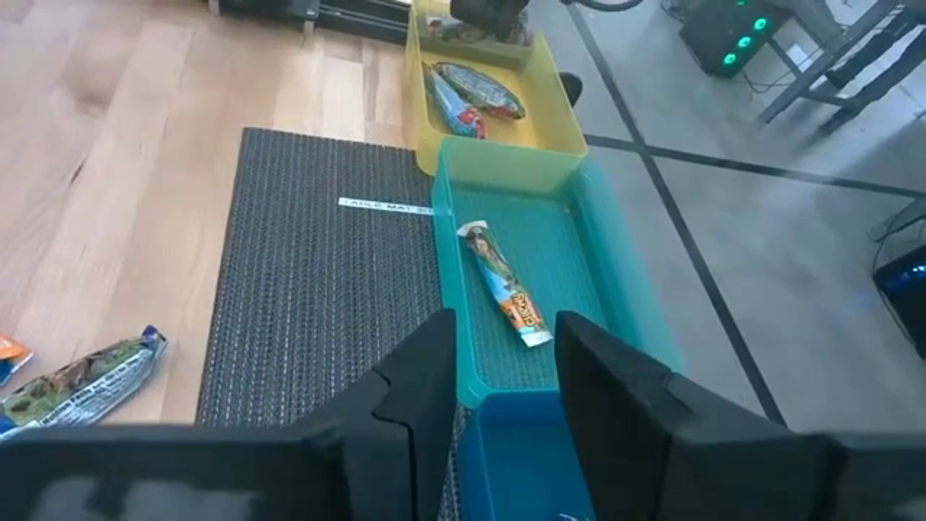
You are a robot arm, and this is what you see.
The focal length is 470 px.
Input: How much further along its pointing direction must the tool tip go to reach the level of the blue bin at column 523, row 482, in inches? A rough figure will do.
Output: 7 inches.
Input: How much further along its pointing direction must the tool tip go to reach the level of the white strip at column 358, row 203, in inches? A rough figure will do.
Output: 14 inches.
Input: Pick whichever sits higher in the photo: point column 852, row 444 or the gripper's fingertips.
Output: The gripper's fingertips.
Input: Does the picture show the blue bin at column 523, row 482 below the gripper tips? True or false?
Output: True.
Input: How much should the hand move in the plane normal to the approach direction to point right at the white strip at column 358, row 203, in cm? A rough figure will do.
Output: Left by 12 centimetres / down by 5 centimetres.
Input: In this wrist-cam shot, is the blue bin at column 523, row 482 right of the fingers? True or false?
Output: True.
